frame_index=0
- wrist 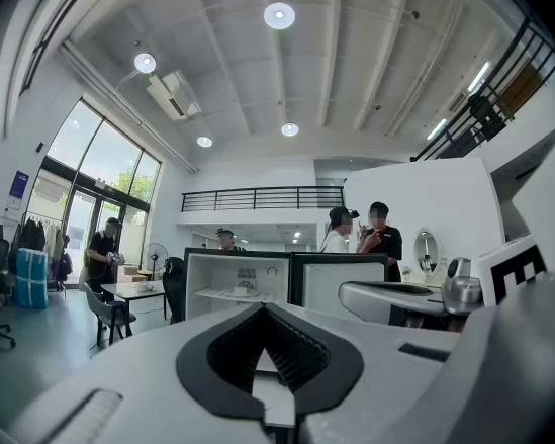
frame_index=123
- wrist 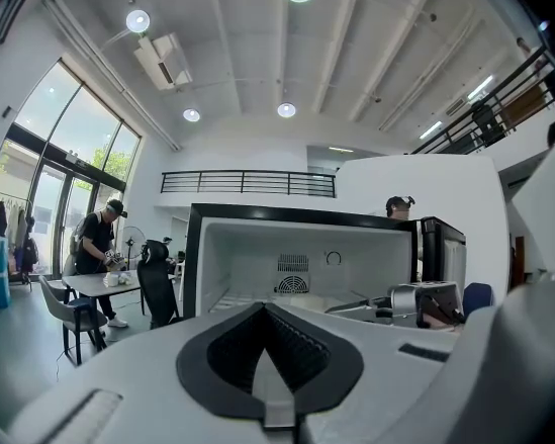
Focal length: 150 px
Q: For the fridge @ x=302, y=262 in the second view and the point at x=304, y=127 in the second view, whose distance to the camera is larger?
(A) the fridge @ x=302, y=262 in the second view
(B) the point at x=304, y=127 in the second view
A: B
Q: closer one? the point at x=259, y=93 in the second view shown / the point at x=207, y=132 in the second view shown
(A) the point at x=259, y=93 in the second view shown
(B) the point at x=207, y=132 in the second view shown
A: A
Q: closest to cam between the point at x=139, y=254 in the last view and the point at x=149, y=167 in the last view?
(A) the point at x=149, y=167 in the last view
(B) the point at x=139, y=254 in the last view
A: B
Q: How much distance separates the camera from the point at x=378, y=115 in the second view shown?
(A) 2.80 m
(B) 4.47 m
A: B
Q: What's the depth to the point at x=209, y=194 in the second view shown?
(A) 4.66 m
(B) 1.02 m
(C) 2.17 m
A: A
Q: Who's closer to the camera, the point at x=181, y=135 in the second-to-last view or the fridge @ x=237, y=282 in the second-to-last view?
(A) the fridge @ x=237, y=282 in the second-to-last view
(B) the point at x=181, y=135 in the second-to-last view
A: A
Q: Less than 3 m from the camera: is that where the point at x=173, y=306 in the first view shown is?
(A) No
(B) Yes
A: B
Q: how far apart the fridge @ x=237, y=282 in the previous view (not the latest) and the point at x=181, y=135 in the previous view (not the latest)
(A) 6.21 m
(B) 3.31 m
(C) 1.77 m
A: A
